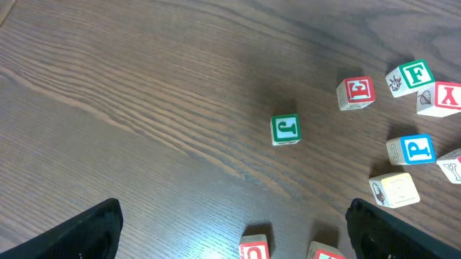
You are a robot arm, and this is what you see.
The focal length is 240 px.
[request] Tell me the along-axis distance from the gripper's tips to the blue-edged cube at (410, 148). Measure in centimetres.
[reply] 14.1 cm.
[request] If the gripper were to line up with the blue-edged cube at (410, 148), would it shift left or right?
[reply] Right.
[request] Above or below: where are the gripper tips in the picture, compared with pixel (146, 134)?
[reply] Below.
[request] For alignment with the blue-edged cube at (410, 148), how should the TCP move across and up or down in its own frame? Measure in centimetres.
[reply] Right by 19.0 cm / down by 5.3 cm.
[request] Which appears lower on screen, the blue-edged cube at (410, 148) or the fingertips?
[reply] The fingertips.
